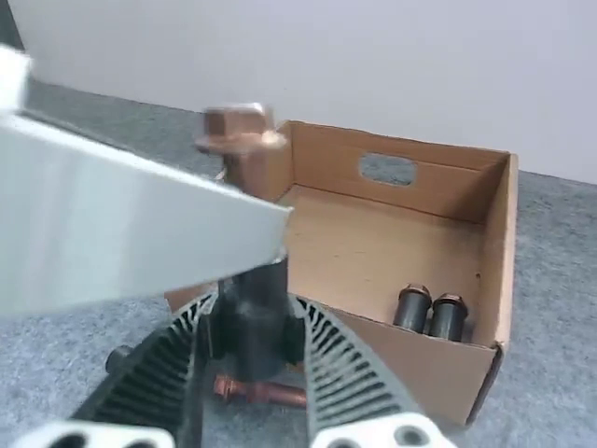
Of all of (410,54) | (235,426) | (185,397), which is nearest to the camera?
(185,397)

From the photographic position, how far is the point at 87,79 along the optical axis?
0.616 metres

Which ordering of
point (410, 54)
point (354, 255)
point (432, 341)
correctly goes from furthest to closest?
point (410, 54), point (354, 255), point (432, 341)

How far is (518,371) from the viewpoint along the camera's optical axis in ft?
0.770

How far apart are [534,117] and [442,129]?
3.12 inches

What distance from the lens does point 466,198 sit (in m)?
0.336

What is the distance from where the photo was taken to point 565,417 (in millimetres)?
212

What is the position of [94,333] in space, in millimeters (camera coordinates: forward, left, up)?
(263, 122, -73)

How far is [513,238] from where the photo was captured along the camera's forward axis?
222 mm

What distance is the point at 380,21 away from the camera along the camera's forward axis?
39.6 centimetres

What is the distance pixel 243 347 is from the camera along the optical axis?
0.114m

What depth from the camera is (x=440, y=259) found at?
0.311 metres

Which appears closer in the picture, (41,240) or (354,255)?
(41,240)

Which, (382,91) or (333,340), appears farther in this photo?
(382,91)

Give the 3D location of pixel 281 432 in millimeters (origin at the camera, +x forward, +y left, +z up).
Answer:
(210, 5, -107)

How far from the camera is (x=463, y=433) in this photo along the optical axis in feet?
0.681

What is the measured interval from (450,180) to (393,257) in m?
0.079

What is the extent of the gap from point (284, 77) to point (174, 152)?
5.75 inches

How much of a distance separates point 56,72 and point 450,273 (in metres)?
0.629

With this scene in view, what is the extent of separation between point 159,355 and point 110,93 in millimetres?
602

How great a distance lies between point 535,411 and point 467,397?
0.169ft

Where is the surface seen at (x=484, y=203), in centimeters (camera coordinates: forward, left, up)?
(33.1, -15.0, 0.9)
